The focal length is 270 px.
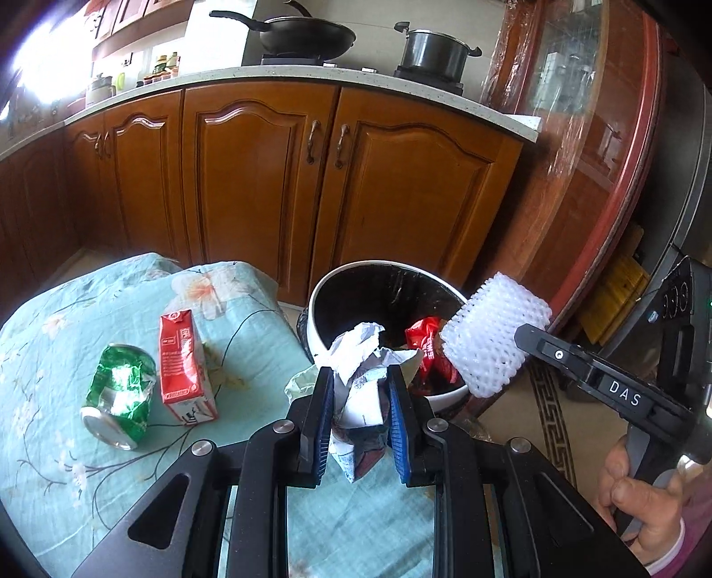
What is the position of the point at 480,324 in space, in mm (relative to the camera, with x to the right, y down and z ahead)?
(76, 13, 163)

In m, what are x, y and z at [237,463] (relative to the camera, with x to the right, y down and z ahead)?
(-0.036, 0.047, 0.066)

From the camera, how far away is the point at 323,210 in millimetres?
650

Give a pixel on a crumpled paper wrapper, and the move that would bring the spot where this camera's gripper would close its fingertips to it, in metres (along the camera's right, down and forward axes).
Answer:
(361, 356), offset (0.001, -0.011, -0.005)

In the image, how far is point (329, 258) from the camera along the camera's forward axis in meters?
0.742

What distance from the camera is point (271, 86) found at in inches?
17.72

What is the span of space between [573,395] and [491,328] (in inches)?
46.01

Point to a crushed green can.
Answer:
(120, 396)

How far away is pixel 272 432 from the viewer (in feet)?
0.244

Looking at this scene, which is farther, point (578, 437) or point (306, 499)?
point (578, 437)

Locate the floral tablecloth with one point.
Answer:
(67,311)

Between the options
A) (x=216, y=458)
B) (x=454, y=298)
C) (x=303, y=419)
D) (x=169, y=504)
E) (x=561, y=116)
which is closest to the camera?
(x=169, y=504)

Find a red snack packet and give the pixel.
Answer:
(425, 340)

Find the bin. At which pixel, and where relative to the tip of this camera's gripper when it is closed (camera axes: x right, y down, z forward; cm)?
(325, 294), offset (-3.9, -4.7, 18.0)

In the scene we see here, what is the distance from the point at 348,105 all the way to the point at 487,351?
56.0cm

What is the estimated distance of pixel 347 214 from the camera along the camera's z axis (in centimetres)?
65.3

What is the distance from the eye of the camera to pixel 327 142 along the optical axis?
1.758 ft

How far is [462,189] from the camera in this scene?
1.836ft

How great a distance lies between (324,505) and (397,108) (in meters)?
0.638

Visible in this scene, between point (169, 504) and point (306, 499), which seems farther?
point (306, 499)

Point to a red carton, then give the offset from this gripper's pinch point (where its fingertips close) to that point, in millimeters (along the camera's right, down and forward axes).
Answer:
[185, 369], offset (-127, 13, 37)

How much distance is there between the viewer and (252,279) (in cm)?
33.1

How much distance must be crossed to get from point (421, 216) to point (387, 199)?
0.089 meters
